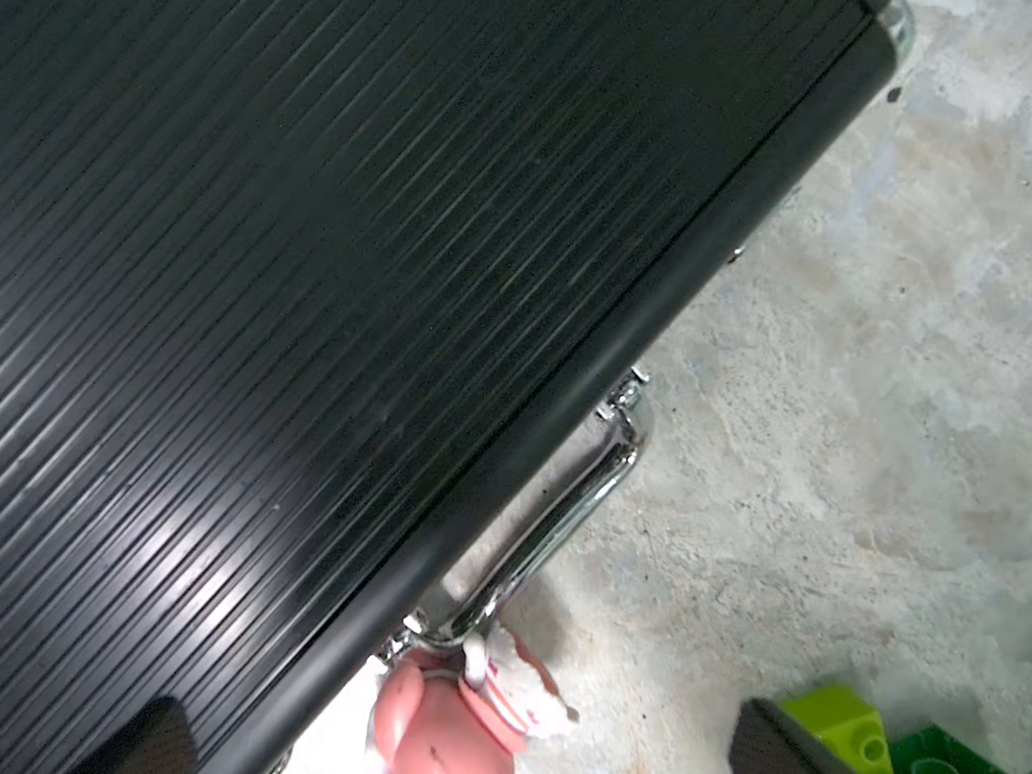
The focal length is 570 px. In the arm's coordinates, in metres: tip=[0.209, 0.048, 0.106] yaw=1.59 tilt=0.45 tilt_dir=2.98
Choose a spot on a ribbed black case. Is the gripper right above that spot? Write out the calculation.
Ribbed black case: pixel (185, 267)
Spot straight below the gripper: (447, 617)
Error right in the picture ≈ -0.058 m
Error up in the picture ≈ 0.076 m
Picture right, in the arm's axes = (cos(yaw), sin(yaw)) = (cos(1.59), sin(1.59)) = (-0.019, 1.000)
Picture up, in the arm's axes = (-sin(yaw), cos(yaw)) = (-1.000, -0.019)
Move = error right × picture right + error up × picture up = -0.058 × (-0.019, 1.000) + 0.076 × (-1.000, -0.019) = (-0.075, -0.059) m
Goal = tip + move = (0.209, 0.048) + (-0.075, -0.059) = (0.134, -0.011) m
Length of the move = √((-0.075)² + (-0.059)²) = 0.095 m
Lined up (within 0.02 m)? 0.095 ≥ 0.02, so no
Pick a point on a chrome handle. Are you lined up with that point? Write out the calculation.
Chrome handle: pixel (567, 526)
Spot straight below the gripper: (447, 617)
Error right in the picture ≈ 0.042 m
Error up in the picture ≈ 0.006 m
Picture right, in the arm's axes = (cos(yaw), sin(yaw)) = (cos(1.59), sin(1.59)) = (-0.019, 1.000)
Picture up, in the arm's axes = (-sin(yaw), cos(yaw)) = (-1.000, -0.019)
Move = error right × picture right + error up × picture up = 0.042 × (-0.019, 1.000) + 0.006 × (-1.000, -0.019) = (-0.007, 0.042) m
Goal = tip + move = (0.209, 0.048) + (-0.007, 0.042) = (0.202, 0.090) m
Length of the move = √((-0.007)² + 0.042²) = 0.043 m
Lined up (within 0.02 m)? 0.043 ≥ 0.02, so no
